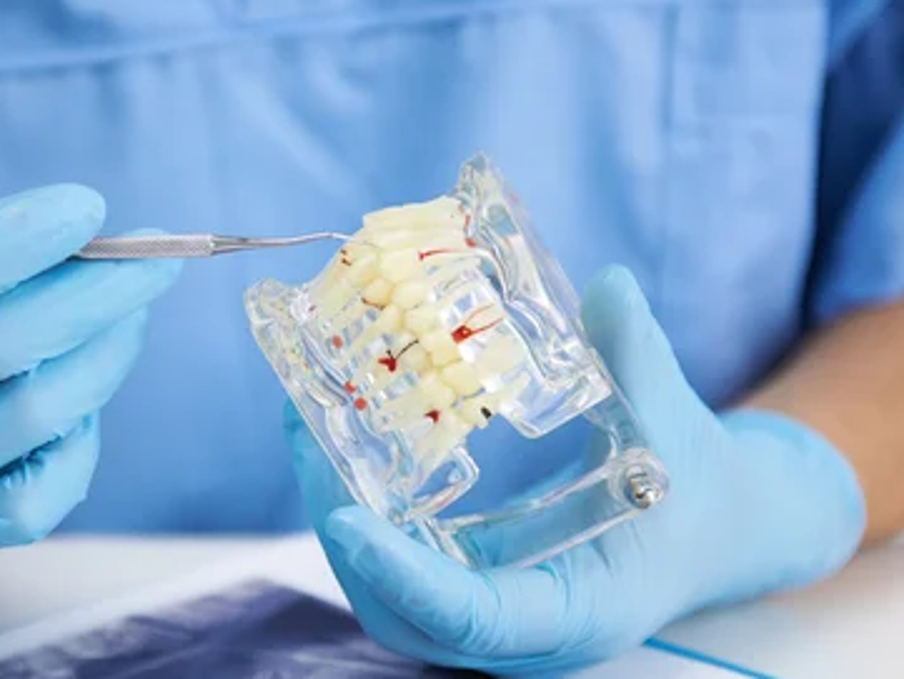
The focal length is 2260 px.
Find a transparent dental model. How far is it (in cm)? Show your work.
Pixel: (457, 377)
Opposite edges: (341, 246), (597, 532)
Apparent span = √((597 - 341)² + (532 - 246)²) = 384 px
Physical span ≈ 9.1 cm
Depth = focal length · physical span / apparent span = 2260 · 9.1 / 384 = 53.6 cm
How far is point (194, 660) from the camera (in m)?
0.576
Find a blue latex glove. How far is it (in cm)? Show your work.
Pixel: (629, 570)
Opposite edges: (354, 600), (845, 464)
Apparent span = √((845 - 354)² + (600 - 464)²) = 509 px
Physical span ≈ 12.8 cm
Depth = focal length · physical span / apparent span = 2260 · 12.8 / 509 = 56.8 cm
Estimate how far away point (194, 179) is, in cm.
68.8
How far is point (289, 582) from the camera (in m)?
0.626
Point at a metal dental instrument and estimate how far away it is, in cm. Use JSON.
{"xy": [86, 251], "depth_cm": 55.1}
